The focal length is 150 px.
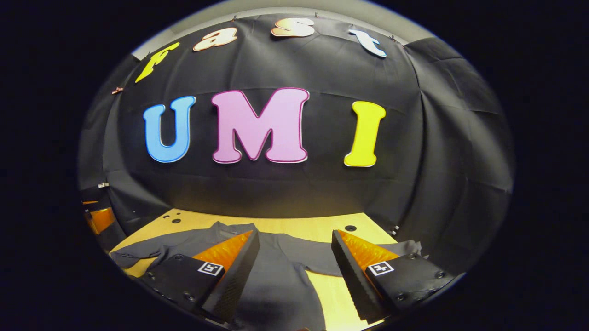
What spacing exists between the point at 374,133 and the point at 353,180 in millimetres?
250

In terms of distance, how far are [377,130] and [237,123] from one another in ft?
1.82

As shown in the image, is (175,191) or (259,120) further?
(175,191)

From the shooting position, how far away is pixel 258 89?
0.44m

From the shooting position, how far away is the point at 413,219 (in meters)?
0.57

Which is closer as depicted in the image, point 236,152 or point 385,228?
point 236,152

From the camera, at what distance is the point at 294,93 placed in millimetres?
459

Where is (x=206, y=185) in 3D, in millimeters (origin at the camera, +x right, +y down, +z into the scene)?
(-383, 77, 550)

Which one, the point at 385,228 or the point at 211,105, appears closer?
the point at 211,105

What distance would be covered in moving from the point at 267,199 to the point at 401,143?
27.55 inches

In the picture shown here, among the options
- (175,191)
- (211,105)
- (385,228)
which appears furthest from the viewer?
(385,228)

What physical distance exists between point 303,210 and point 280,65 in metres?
0.70

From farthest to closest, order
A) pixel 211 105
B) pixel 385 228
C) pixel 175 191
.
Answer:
pixel 385 228 > pixel 175 191 > pixel 211 105

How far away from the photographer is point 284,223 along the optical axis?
0.63 meters

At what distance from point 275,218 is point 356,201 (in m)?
0.41

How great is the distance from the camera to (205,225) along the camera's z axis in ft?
1.73

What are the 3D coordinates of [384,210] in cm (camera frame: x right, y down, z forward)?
(49.0, 26.0, 68.1)

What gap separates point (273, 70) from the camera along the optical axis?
1.387 ft

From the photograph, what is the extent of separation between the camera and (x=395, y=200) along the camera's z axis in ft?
2.15

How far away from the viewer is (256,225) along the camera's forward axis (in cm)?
58.9

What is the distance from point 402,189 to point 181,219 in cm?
115.8

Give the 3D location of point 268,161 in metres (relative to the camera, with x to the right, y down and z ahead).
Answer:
(-0.101, -0.032, 0.537)

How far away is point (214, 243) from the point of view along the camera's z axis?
1.350 feet
